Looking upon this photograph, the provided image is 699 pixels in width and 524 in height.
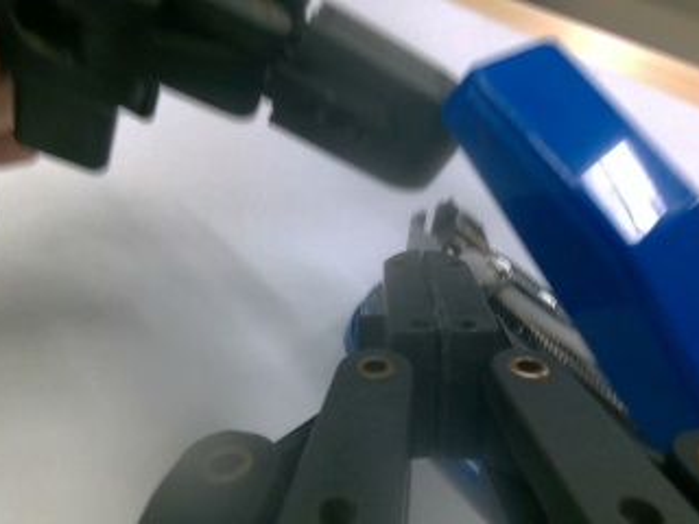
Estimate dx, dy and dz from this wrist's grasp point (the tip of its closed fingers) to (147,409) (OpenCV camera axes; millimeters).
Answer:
(-72, 35, 23)

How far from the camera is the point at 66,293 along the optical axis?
0.539ft

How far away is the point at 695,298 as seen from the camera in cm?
7.5

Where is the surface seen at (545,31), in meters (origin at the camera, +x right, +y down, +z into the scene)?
(0.147, -0.173, 0.346)

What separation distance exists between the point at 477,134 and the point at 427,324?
1.43 inches

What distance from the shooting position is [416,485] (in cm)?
11.7

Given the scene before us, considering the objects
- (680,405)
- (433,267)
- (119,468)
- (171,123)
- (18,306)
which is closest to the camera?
(680,405)

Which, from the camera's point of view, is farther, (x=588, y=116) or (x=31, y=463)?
(x=31, y=463)

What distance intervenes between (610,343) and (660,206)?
1.06 inches

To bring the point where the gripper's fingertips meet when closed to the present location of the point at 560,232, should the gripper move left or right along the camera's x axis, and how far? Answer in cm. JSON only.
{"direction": "right", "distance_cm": 2.1}

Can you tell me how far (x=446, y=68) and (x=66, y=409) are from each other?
240 mm

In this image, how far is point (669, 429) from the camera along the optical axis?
7.5 centimetres

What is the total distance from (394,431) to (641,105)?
0.25m

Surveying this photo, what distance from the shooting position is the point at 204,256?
6.81 inches

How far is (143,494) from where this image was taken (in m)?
0.12

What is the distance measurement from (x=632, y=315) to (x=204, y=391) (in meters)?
0.11

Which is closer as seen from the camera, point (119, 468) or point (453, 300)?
point (453, 300)

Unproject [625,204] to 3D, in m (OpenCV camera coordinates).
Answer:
(0.045, -0.009, 0.074)

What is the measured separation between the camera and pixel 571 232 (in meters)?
0.08

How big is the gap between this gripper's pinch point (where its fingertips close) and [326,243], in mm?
69

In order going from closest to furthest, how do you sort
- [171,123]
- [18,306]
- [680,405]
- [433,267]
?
[680,405], [433,267], [18,306], [171,123]

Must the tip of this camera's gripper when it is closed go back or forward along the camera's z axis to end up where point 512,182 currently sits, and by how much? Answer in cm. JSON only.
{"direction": "back", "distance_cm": 2.8}

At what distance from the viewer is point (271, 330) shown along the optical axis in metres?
0.15

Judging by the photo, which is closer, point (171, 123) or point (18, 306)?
point (18, 306)

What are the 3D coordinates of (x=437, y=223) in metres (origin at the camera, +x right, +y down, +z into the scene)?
(0.022, -0.009, 0.116)

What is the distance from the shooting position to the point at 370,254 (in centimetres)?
17.1

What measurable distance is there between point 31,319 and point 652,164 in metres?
0.18
